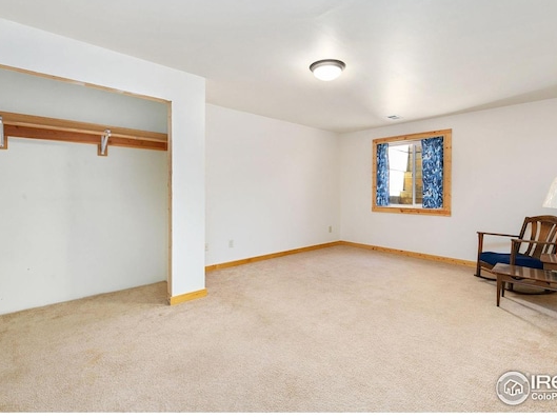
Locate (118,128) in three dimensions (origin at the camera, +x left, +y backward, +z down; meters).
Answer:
(1.85, -3.48, -0.93)

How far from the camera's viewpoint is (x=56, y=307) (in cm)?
309

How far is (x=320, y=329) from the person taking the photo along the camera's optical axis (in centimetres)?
258

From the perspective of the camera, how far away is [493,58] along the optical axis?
2.67m

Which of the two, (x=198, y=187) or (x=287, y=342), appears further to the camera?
(x=198, y=187)

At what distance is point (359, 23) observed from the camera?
2165 mm

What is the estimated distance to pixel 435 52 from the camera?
2.58 metres

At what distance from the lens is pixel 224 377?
1.93 metres

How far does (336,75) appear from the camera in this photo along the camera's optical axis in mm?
2838

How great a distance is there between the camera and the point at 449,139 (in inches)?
189

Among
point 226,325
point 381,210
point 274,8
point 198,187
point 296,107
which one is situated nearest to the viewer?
point 274,8

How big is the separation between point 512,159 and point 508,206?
70 centimetres

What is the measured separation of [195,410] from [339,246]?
4.96m

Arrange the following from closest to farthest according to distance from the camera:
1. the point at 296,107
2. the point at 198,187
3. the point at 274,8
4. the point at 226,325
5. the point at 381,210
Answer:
the point at 274,8 < the point at 226,325 < the point at 198,187 < the point at 296,107 < the point at 381,210

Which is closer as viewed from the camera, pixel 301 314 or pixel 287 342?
pixel 287 342

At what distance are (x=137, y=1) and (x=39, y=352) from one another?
102 inches

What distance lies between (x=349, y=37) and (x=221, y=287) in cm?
301

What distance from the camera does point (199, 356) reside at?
7.15ft

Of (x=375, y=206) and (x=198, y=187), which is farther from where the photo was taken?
(x=375, y=206)

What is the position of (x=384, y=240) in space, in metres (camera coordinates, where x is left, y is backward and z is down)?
(-2.10, -5.75, 0.61)

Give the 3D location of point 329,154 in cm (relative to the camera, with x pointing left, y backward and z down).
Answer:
(-110, -631, -119)

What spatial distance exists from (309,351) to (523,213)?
3925 mm

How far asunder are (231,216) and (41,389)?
3.13m
